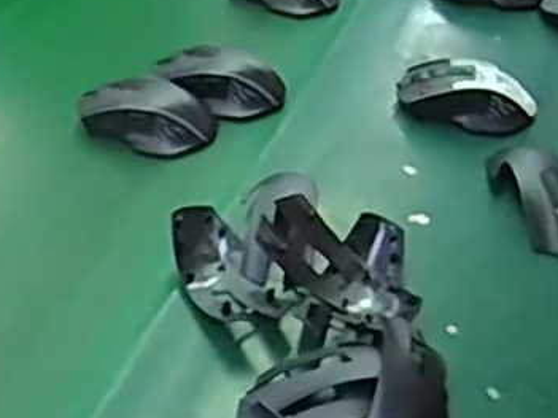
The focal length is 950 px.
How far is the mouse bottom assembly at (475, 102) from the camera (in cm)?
81.8
